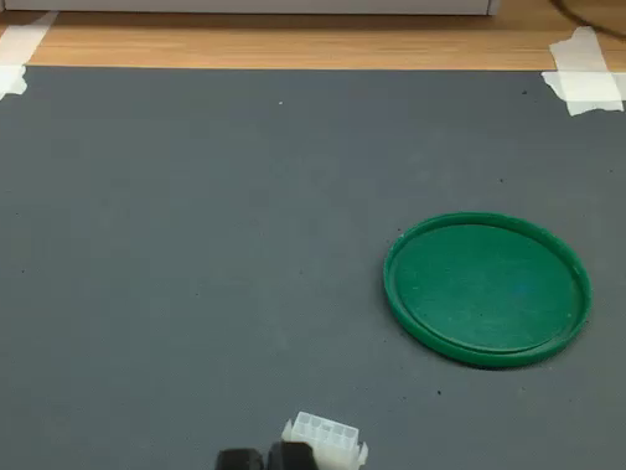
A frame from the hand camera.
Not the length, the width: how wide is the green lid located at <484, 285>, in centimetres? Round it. 9
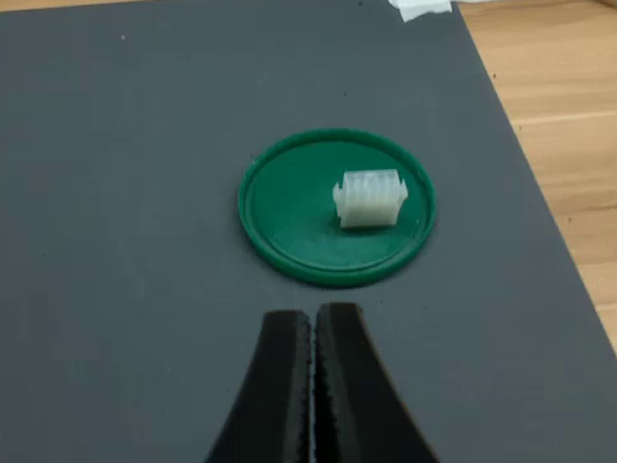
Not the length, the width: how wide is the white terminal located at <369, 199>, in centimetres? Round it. 3
